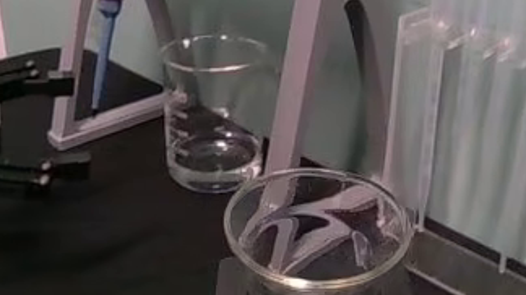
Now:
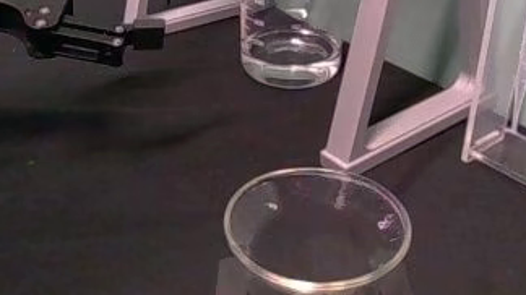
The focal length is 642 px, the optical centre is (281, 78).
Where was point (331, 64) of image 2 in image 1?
[254, 164]
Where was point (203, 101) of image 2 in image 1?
[131, 212]
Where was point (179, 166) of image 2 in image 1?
[108, 285]
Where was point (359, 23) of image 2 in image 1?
[273, 143]
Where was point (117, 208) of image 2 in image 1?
out of view
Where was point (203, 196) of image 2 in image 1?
out of view
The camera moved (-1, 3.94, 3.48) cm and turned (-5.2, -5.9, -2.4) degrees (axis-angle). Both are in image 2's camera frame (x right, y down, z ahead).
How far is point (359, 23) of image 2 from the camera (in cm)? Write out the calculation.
Same point in image 1: (273, 143)
Lens distortion: small
Corrected for the turn = (273, 143) rotated by (5.2, 5.9, 2.4) degrees = (338, 86)
Parallax in y = 86 - 23 = 63 px
Pixels from centre = 86 - 78 = 8 px
Depth = (focal length * move down - pixels from centre * move ahead) / parallax = (642 * 3.94 - 8 * 3.48) / 63 = (2529.48 - 27.84) / 63 = 2501.64 / 63 = 39.7 cm
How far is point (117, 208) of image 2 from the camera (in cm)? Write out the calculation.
Same point in image 1: out of view, so can't triangulate
Estimated depth: about 38.4 cm
